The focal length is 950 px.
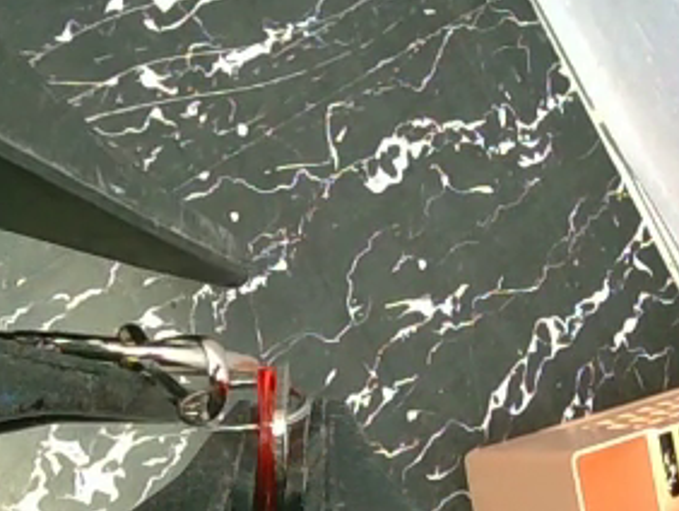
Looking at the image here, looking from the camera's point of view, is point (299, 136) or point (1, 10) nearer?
point (1, 10)

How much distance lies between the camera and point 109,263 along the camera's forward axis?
462 millimetres

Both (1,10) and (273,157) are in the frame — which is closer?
(1,10)

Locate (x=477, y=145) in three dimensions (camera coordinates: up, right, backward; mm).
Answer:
(69, 88, -610)

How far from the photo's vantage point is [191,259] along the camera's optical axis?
170 mm

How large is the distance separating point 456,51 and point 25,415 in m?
0.515

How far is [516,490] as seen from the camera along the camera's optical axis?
52.7 cm

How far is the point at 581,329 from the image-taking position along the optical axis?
63.4 centimetres

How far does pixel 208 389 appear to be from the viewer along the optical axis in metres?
0.163

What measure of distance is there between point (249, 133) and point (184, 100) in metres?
0.040

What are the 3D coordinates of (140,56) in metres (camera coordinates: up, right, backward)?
(0.101, -0.102, -0.491)

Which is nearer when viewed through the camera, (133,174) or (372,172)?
(133,174)

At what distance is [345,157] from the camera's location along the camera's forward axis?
551 mm

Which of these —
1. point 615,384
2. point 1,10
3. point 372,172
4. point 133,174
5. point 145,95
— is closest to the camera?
point 133,174

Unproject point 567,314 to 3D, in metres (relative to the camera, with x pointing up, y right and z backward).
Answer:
(-0.039, 0.151, -0.629)

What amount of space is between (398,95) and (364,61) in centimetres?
2.9

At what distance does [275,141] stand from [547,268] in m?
0.211

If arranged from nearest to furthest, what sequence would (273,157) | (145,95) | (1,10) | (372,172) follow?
1. (1,10)
2. (145,95)
3. (273,157)
4. (372,172)

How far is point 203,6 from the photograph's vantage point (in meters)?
0.517

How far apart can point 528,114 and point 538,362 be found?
0.166 meters

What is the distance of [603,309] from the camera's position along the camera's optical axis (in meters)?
0.649

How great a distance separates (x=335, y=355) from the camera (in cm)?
52.4

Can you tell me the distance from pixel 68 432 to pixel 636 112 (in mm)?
458
